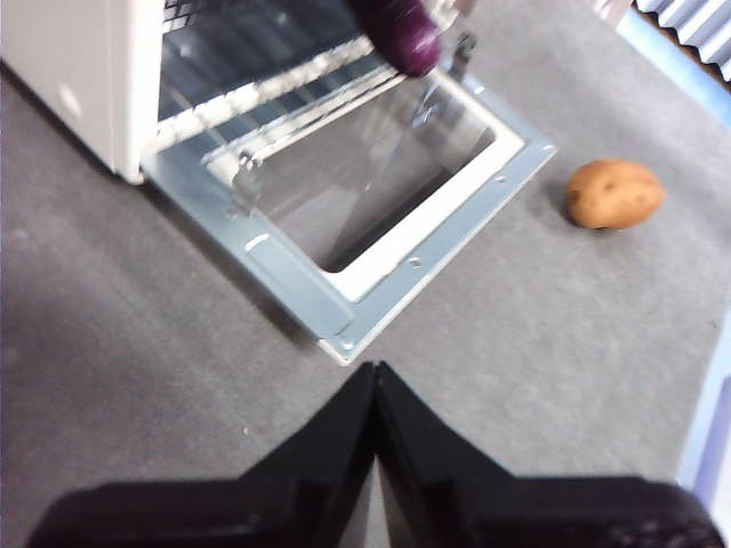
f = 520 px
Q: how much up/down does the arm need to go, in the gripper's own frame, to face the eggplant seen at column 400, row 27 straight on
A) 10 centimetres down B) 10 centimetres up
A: B
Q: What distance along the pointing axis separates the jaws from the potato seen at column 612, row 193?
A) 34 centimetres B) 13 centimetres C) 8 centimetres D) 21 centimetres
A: A
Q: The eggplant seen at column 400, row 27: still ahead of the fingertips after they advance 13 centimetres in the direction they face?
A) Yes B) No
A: A
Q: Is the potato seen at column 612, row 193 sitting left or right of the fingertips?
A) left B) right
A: B
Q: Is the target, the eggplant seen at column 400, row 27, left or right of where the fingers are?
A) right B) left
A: A
